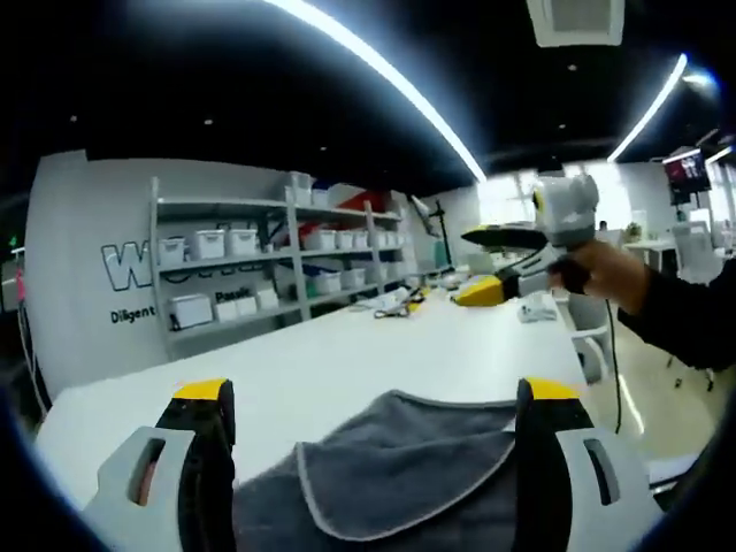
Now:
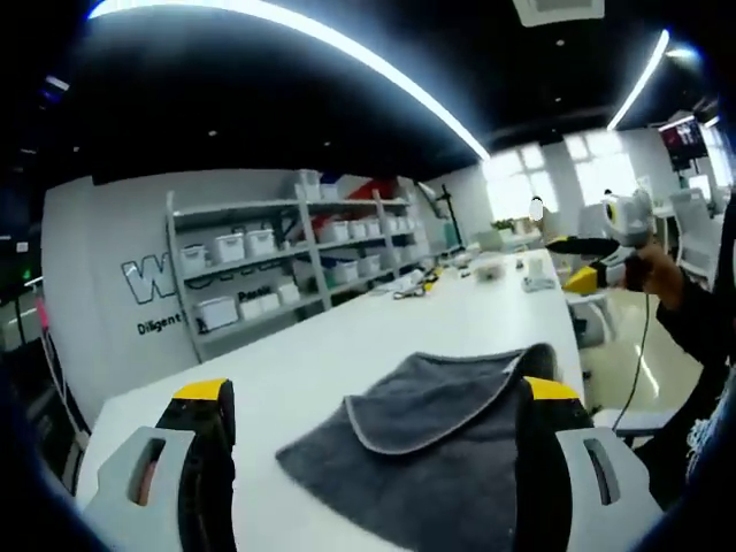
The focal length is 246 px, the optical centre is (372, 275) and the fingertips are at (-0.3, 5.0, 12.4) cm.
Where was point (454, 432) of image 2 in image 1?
[440, 516]
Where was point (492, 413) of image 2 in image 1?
[489, 490]
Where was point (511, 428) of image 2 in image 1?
[511, 509]
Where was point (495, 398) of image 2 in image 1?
[493, 472]
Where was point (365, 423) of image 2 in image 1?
[319, 489]
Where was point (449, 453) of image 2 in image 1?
[432, 539]
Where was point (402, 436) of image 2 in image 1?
[368, 514]
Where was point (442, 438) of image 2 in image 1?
[422, 523]
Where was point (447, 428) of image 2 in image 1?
[431, 509]
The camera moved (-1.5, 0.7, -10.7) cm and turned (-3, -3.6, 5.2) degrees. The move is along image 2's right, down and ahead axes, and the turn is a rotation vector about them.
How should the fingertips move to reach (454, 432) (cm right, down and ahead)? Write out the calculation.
In image 1: (440, 516)
Lens distortion: too large to triangulate
Depth ≈ 24.8 cm
Right of the camera ≈ 10.2 cm
Down from the camera ≈ 19.6 cm
Offset = (right, down, depth) − fingertips = (10.2, 19.6, 24.8) − (-0.3, 5.0, 12.4) = (10.5, 14.6, 12.4) cm
Between the fingers? no
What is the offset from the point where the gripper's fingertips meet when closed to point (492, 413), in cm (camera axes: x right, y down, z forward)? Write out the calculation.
In image 1: (489, 490)
Lens distortion: too large to triangulate
Depth ≈ 25.7 cm
Right of the camera ≈ 15.7 cm
Down from the camera ≈ 18.1 cm
Offset = (right, down, depth) − fingertips = (15.7, 18.1, 25.7) − (-0.3, 5.0, 12.4) = (16.0, 13.1, 13.3) cm
Between the fingers? no
